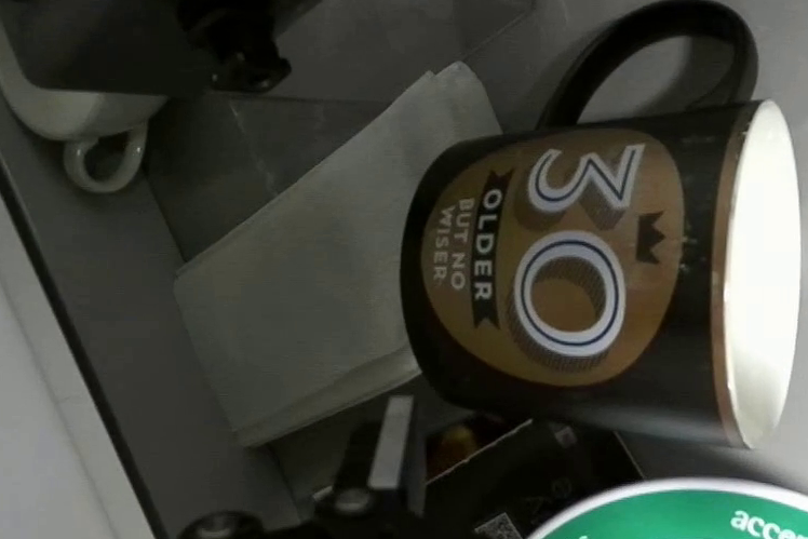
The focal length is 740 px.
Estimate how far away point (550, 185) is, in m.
0.186
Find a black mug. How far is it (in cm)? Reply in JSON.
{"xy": [600, 252], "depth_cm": 17.3}
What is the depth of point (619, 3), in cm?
24.2
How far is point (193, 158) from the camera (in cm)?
36.3
